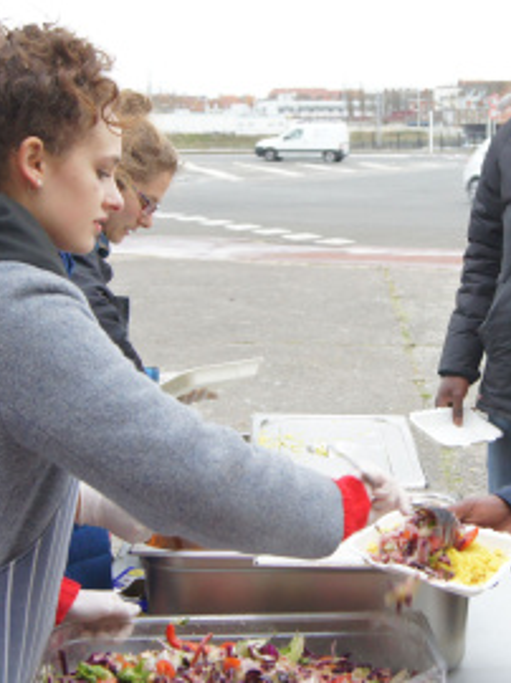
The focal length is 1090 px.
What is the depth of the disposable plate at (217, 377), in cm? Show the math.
Opposite edges: (161, 389), (262, 360)
Actual size ≈ 30.0 cm
Size in the image = √((262 - 161)² + (389 - 360)²) = 105 px
Depth = focal length × actual size / size in the image = 1090 × 30.0 / 105 = 311.4 cm
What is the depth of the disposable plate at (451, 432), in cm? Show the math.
Opposite edges: (414, 427), (498, 428)
Actual size ≈ 23.9 cm
Size in the image = √((498 - 414)² + (428 - 427)²) = 84 px
Depth = focal length × actual size / size in the image = 1090 × 23.9 / 84 = 310.1 cm
